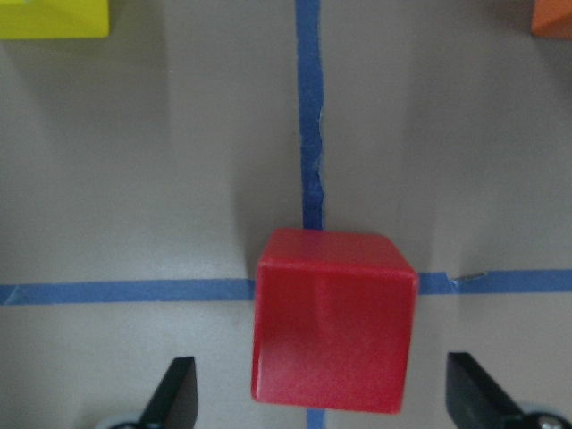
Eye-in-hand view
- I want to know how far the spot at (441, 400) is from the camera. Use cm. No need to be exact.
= 18
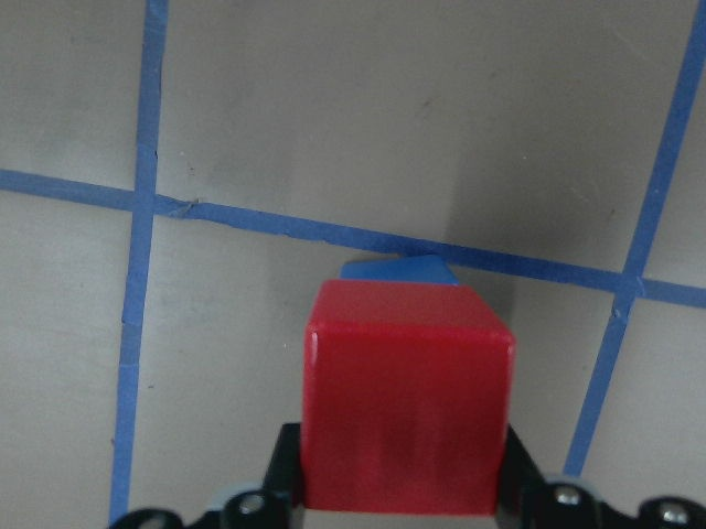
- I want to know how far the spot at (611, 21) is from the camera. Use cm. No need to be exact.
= 22
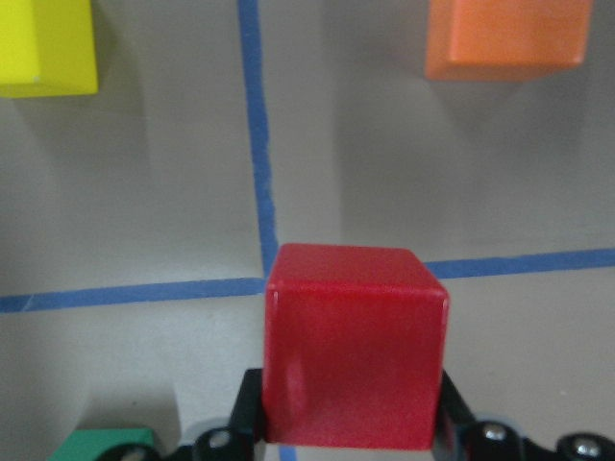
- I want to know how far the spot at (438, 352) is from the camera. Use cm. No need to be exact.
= 12
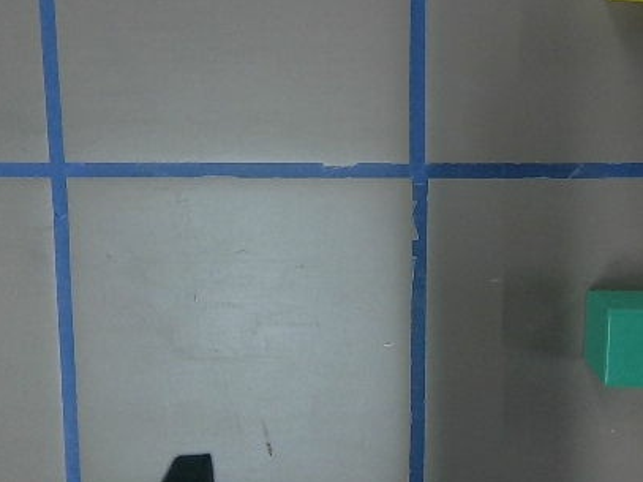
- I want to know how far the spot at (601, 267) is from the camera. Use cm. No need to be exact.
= 48
